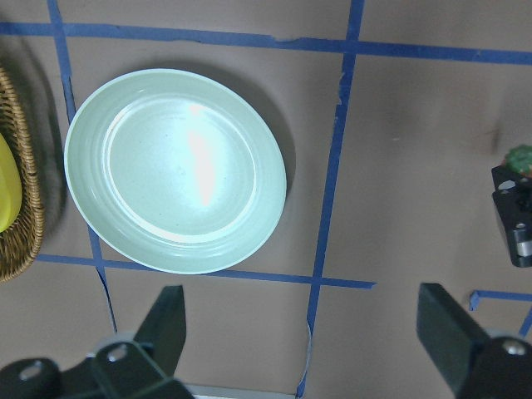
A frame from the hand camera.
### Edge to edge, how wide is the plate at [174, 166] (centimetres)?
Roughly 19.2 cm.

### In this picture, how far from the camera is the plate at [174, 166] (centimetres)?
Roughly 35.6 cm.

